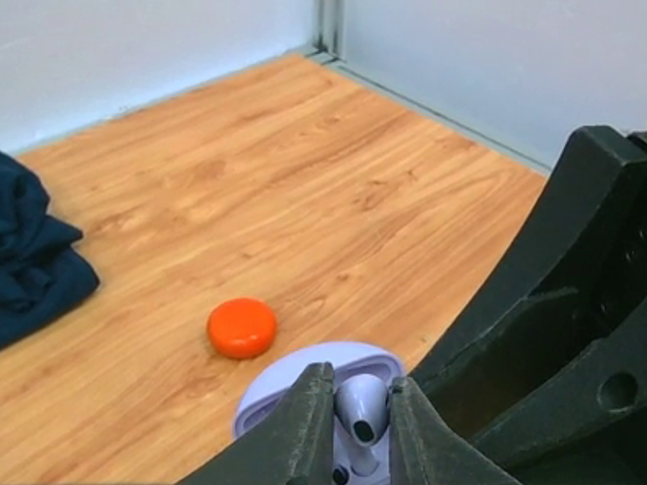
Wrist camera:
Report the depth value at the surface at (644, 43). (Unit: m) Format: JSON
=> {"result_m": 0.617}
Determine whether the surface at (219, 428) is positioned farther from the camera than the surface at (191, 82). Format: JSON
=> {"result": false}
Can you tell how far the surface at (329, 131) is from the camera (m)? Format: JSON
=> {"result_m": 0.699}
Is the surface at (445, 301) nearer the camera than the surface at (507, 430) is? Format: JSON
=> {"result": false}
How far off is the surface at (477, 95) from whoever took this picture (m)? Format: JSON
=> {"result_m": 0.786}
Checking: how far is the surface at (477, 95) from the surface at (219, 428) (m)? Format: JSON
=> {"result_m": 0.546}
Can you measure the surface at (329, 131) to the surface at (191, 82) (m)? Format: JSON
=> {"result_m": 0.203}
